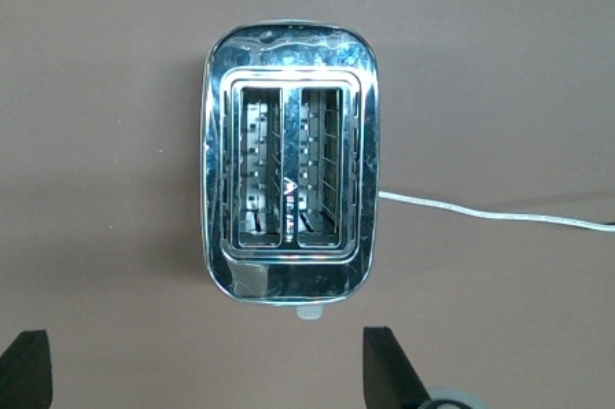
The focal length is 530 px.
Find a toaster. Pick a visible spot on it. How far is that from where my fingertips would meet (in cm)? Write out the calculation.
Where the fingertips would meet: pixel (207, 338), depth ≈ 16.4 cm
Toaster: pixel (290, 165), depth ≈ 46.0 cm
Forward = object depth - fingertip depth = 46.0 - 16.4 = 29.6 cm
Right of the fingertips ≈ 5.2 cm
Down from the fingertips ≈ -4.2 cm
Straight-line distance = √(forward² + right² + down²) = √(29.6² + 5.2² + (-4.2)²) = 30.3 cm
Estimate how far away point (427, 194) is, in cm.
64.2
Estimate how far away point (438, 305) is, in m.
0.651
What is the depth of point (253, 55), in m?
0.447
